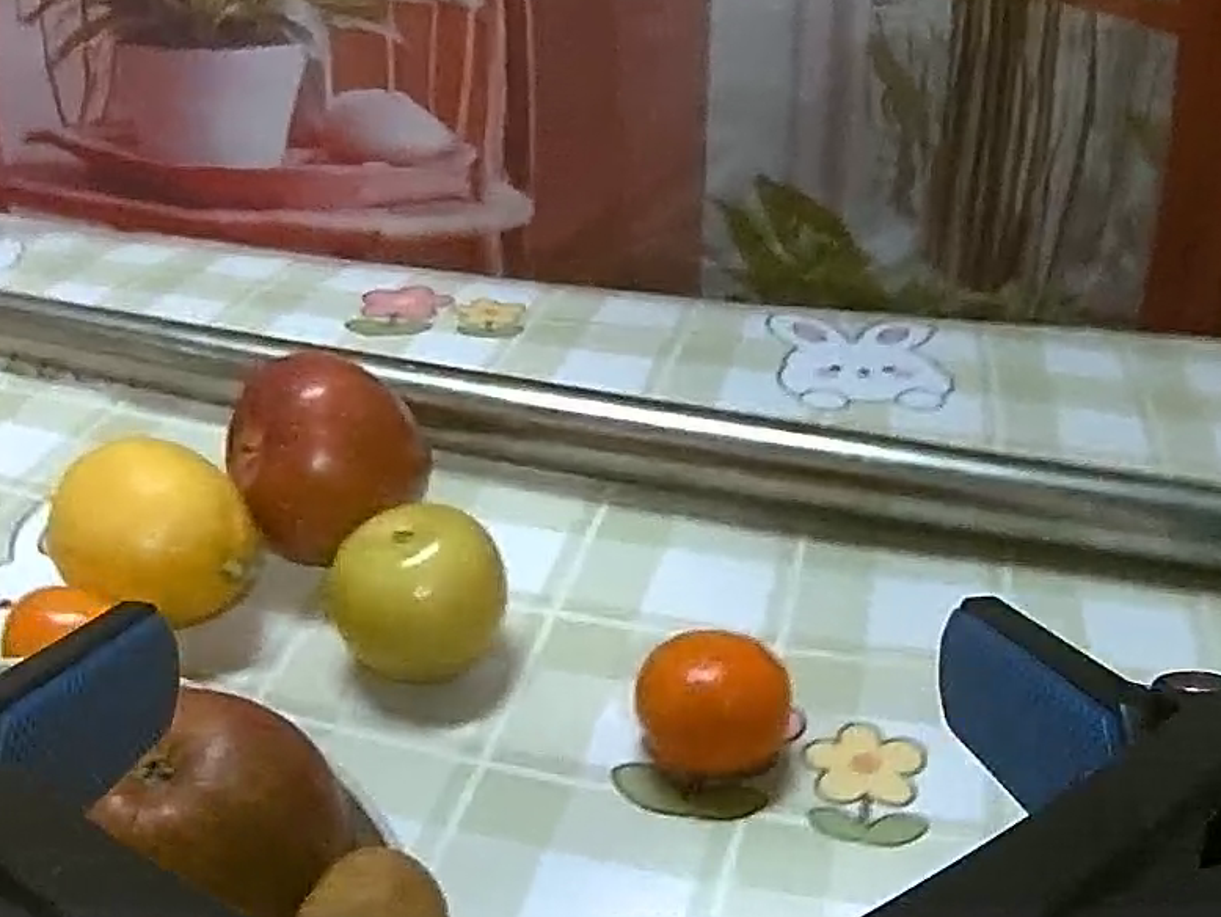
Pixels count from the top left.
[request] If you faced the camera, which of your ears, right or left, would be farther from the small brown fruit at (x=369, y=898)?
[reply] left
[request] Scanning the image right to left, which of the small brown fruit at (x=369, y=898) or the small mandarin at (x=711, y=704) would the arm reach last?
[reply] the small brown fruit
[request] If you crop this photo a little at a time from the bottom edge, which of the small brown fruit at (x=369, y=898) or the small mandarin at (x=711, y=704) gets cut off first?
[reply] the small brown fruit
